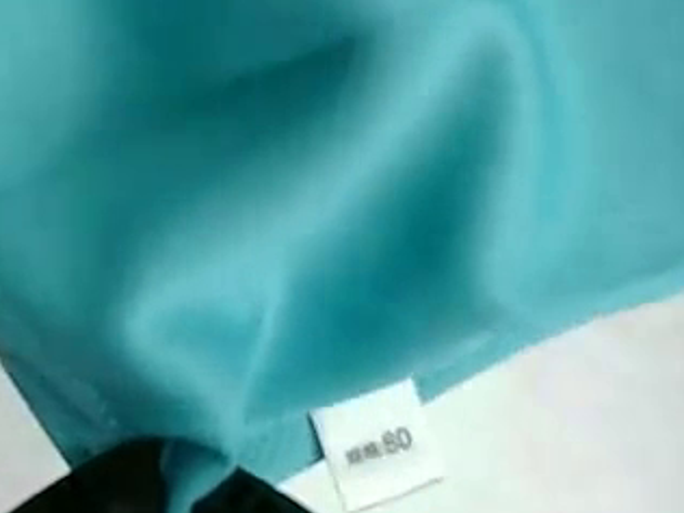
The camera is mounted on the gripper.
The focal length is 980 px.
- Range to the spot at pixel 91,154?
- about 13.3 centimeters
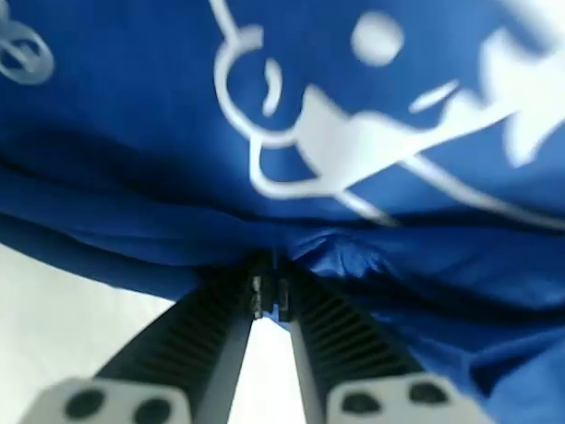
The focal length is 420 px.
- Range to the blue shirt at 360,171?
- about 11.2 centimeters
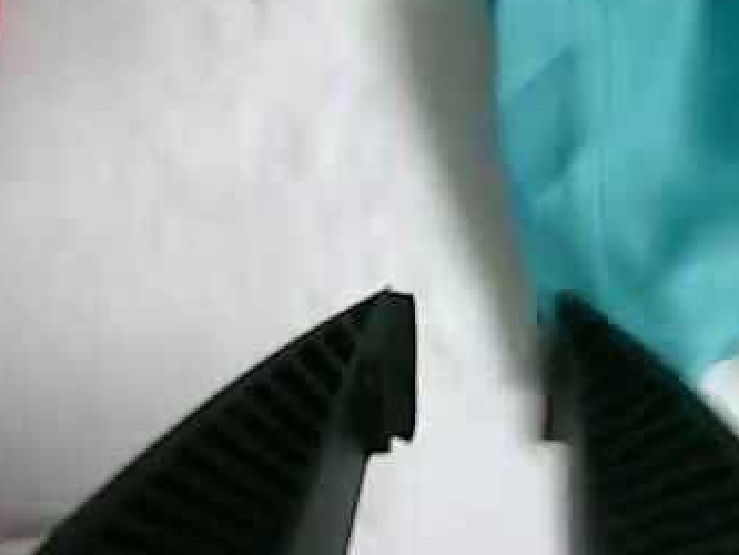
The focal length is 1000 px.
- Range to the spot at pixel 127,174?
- about 22.6 centimeters
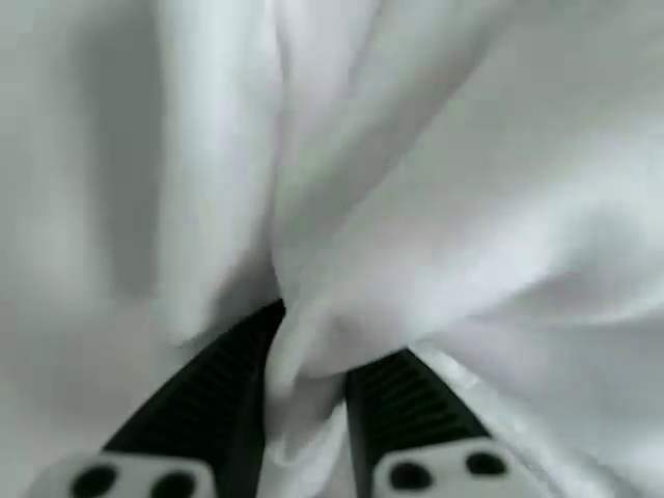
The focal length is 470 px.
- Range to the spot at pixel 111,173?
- about 14.7 centimeters
